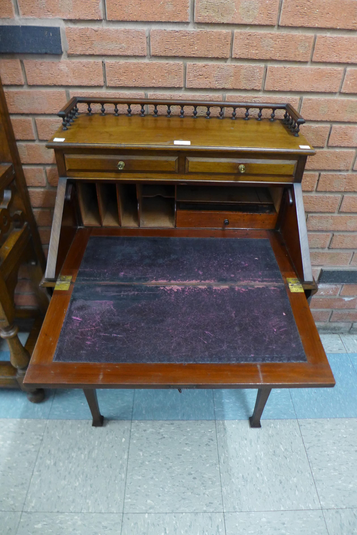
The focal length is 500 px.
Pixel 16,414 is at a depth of 1.63 meters.
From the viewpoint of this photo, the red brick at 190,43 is 1.39 meters away.
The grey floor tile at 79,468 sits 1.48 meters from the camera.
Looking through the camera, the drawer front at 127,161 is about 1.30 meters away.
